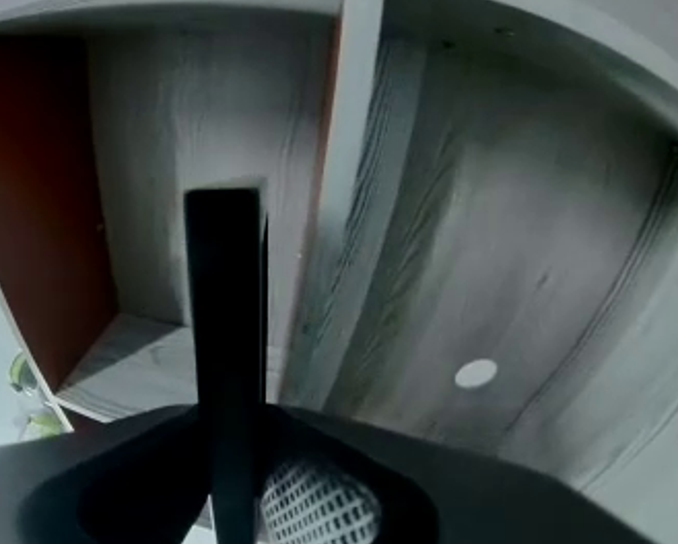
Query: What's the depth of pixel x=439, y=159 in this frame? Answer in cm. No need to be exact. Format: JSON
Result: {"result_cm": 23}
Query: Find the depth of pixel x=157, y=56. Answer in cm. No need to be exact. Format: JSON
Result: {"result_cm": 17}
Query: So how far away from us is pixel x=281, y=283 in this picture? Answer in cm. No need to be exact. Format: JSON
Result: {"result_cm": 29}
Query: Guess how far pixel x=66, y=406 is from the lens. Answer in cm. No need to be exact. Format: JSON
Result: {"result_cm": 20}
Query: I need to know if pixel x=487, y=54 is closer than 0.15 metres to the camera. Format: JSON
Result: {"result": false}
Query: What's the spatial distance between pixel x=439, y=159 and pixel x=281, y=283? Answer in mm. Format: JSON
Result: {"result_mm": 170}
